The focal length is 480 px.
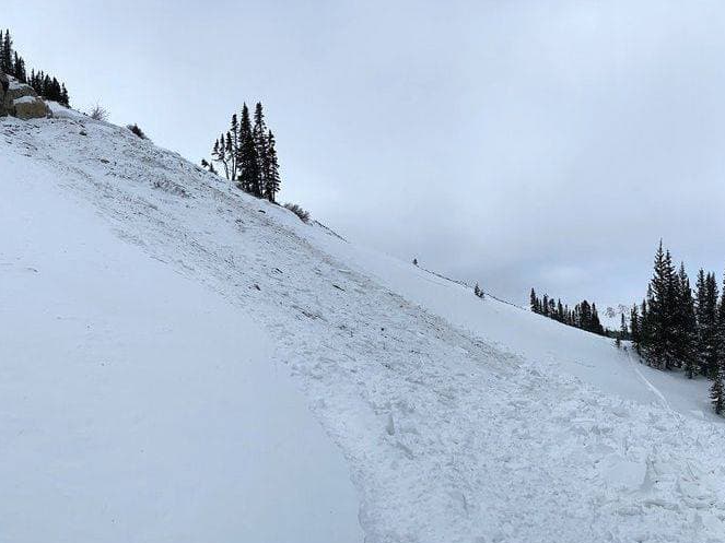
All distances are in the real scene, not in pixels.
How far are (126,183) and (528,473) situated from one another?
936 inches

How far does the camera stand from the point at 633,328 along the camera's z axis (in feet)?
188

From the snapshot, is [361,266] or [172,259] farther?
[361,266]

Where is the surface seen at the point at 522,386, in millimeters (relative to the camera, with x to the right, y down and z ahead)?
(5461, 3984, 16598)

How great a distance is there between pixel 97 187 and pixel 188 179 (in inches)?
363

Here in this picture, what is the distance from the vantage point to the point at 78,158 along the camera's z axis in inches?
1045

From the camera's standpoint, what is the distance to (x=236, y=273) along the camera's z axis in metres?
17.6

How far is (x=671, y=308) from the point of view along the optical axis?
164 ft

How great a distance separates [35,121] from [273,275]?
25.1m

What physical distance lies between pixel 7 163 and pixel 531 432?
23.1 meters

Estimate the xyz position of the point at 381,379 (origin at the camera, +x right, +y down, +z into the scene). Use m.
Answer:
(0.44, 2.83, 12.41)

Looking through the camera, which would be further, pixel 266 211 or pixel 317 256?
pixel 266 211

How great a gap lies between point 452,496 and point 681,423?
10.3 m

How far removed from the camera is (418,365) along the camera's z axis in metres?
15.2

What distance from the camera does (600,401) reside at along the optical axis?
49.4 ft

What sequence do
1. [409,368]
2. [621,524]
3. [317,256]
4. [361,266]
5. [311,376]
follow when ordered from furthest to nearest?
[361,266] > [317,256] > [409,368] > [311,376] > [621,524]

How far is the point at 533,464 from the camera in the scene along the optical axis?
9.70 metres

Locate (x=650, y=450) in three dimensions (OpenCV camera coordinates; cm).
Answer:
(606, 381, 1023)

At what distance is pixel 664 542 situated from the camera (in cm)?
740

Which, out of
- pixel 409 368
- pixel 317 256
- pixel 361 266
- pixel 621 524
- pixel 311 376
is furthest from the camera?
pixel 361 266

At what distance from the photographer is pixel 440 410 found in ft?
38.2

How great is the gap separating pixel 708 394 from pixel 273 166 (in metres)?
55.9

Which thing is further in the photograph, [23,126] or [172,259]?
[23,126]
